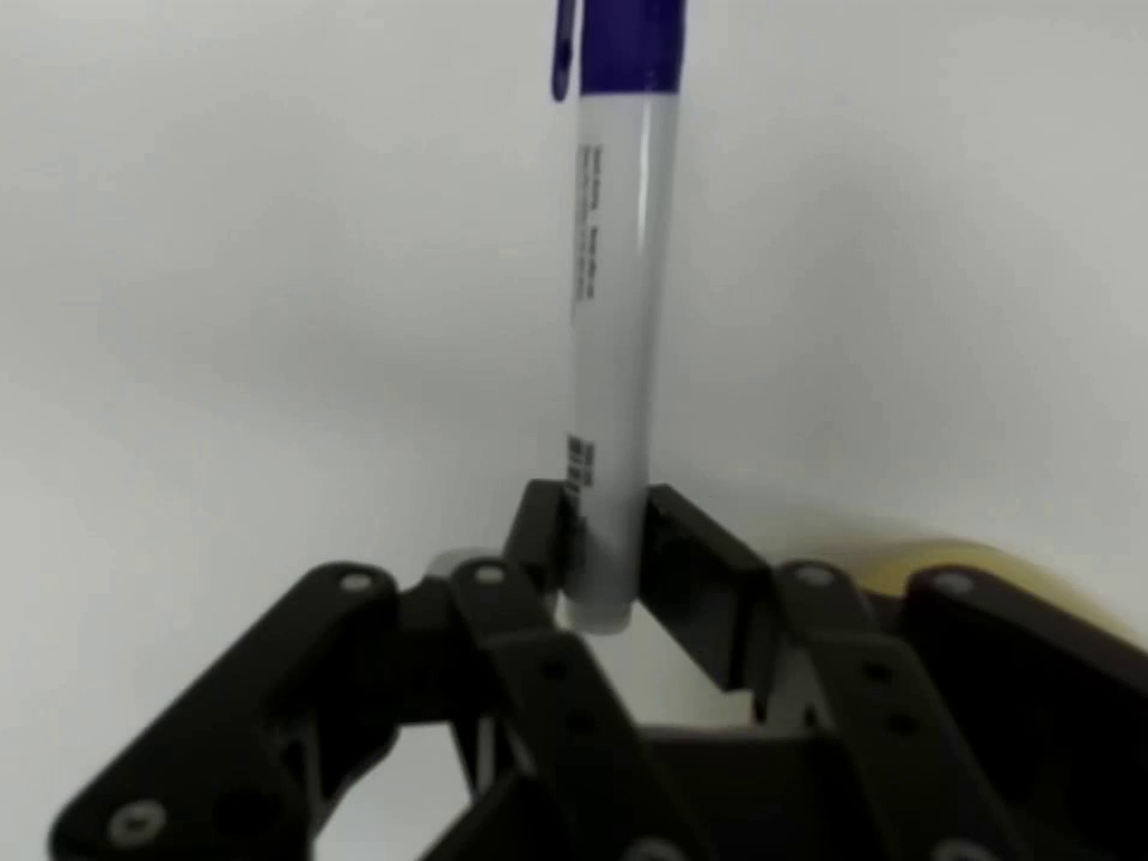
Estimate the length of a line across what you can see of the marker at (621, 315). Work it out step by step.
Physical size ≈ 1.4 cm
Endpoints: (572, 313), (655, 317)
Size in pixels = √((655 - 572)² + (317 - 313)²) = 83 px
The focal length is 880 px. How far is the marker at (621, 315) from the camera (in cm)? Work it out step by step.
Distance from the camera = focal length × physical size / size in pixels = 880 × 1.4 / 83 = 14.8 cm
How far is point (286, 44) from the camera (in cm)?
25.2
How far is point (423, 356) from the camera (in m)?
0.266
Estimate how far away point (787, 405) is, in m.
0.247
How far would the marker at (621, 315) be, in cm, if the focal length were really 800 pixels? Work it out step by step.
Distance from the camera = focal length × physical size / size in pixels = 800 × 1.4 / 83 = 13.5 cm
